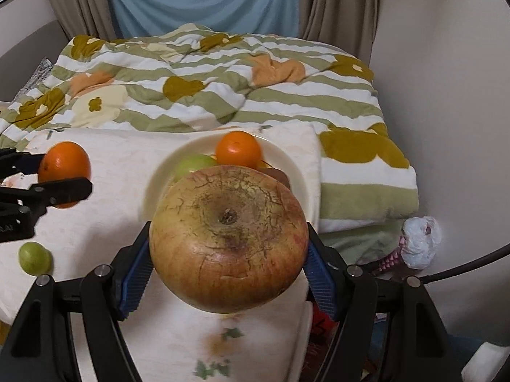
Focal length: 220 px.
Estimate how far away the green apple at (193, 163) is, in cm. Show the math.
True span: about 4.7 cm
Edge pixels: (174, 171), (211, 156)
Apparent span = sqrt((211 - 174)^2 + (171 - 156)^2) = 40 px
Distance from the camera = focal length * true span / apparent span = 220 * 4.7 / 40 = 25.9 cm
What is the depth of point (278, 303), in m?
0.20
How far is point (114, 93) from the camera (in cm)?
75.4
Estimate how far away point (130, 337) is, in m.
0.18
